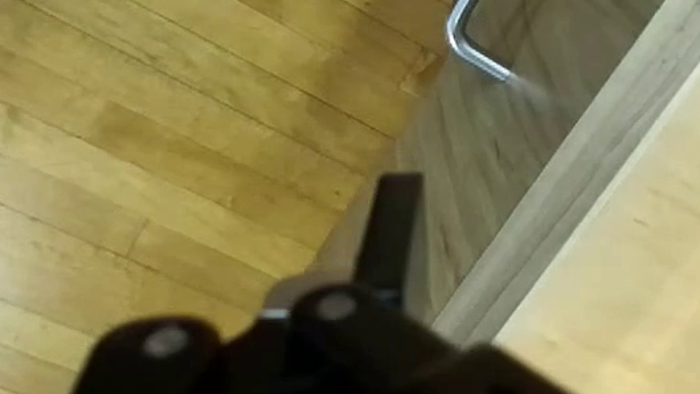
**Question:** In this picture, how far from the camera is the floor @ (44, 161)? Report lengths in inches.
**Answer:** about 45.5 inches

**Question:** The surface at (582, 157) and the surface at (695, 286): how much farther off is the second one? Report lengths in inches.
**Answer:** about 6.1 inches

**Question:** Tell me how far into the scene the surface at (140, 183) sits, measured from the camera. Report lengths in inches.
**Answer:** about 46.1 inches

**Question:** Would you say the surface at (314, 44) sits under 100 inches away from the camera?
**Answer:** yes

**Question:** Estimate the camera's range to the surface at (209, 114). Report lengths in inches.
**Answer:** about 44.5 inches

